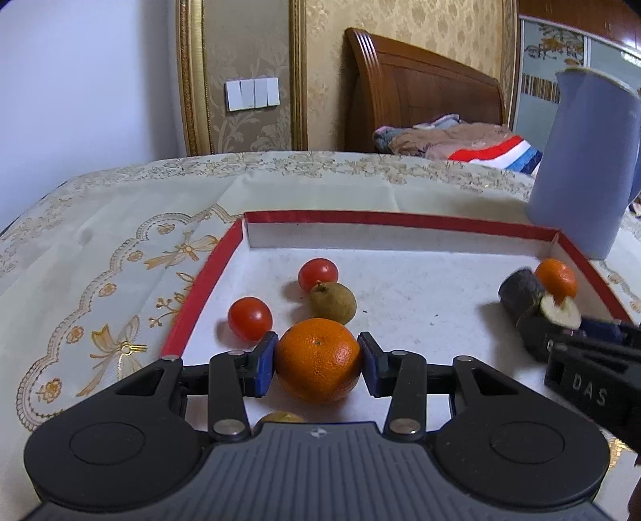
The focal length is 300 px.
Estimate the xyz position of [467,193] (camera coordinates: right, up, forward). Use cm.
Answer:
(21.8, 10.6, 38.8)

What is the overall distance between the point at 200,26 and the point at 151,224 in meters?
0.638

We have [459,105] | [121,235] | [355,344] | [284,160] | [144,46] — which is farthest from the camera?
[459,105]

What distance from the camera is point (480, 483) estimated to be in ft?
0.125

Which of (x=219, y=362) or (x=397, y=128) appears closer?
(x=219, y=362)

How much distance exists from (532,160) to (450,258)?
173.6cm

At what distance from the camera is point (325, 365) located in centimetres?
12.0

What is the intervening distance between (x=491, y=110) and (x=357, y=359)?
241.0 cm

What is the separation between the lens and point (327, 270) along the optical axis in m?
0.203

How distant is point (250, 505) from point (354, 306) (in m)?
0.152

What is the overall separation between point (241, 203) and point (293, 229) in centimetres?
11.5

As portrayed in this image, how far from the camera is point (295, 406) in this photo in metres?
0.146

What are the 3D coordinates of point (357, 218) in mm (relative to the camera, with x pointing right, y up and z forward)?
(33, 40, 247)

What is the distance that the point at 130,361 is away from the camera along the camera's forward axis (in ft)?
0.515

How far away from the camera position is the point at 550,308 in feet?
0.486

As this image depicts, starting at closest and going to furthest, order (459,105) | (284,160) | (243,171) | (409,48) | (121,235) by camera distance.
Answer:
(121,235) → (243,171) → (284,160) → (409,48) → (459,105)

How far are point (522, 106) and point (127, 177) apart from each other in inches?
148.27

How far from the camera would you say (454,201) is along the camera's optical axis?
0.360 metres

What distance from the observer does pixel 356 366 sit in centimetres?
12.5

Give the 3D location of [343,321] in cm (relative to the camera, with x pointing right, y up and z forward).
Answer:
(1.6, -3.4, 18.1)

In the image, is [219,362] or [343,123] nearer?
[219,362]

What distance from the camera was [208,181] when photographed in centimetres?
40.5

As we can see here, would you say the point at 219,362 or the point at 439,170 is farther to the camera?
the point at 439,170
